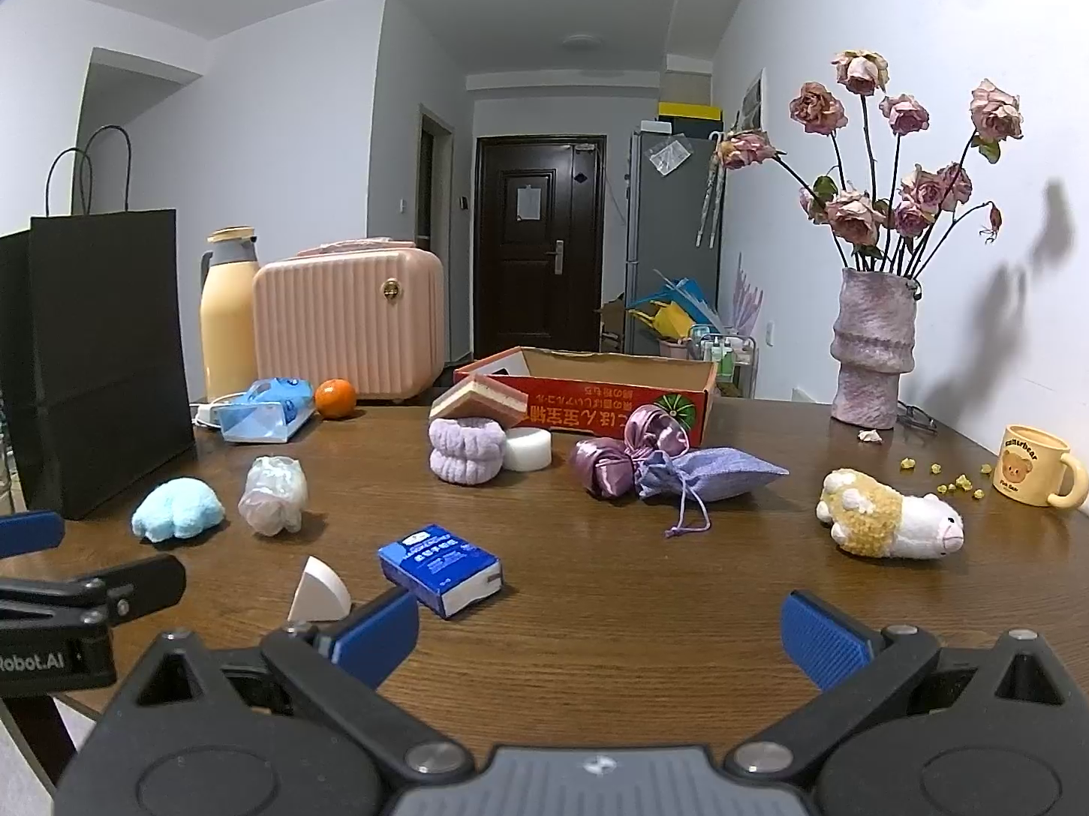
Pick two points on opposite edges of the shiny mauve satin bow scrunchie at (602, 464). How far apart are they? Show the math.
Physical size: about 11.3 cm
Opposite edges: (581, 482), (673, 417)
Size in the image = sqrt((673 - 581)^2 + (482 - 417)^2) = 113 px
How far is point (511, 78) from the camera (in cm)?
398.8
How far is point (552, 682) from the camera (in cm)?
29.3
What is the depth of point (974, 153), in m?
0.69
